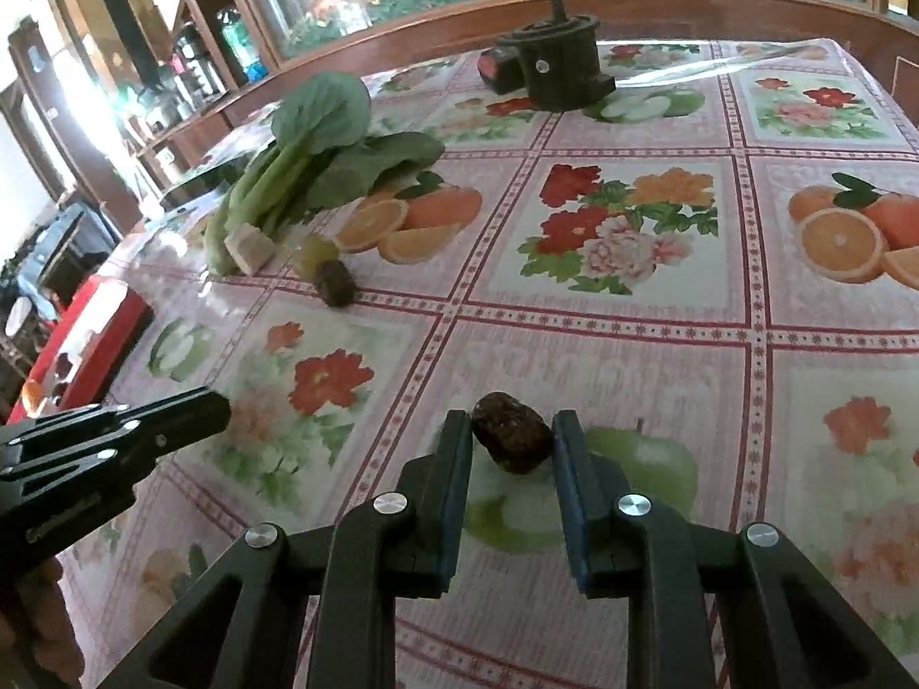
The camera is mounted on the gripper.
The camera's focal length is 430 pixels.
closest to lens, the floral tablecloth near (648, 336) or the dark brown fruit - The dark brown fruit
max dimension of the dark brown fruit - 1 inch
